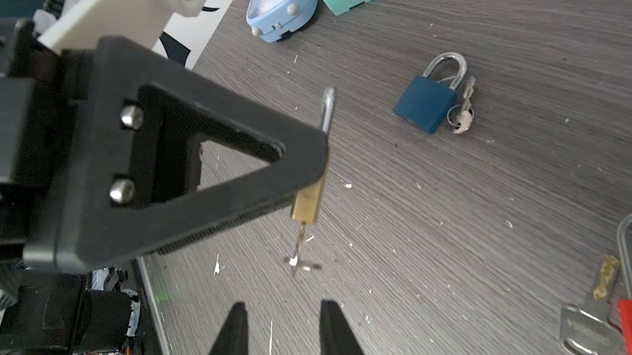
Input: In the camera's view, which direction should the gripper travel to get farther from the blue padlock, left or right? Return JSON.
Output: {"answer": "left"}
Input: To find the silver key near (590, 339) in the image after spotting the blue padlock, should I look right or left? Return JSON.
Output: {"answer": "right"}
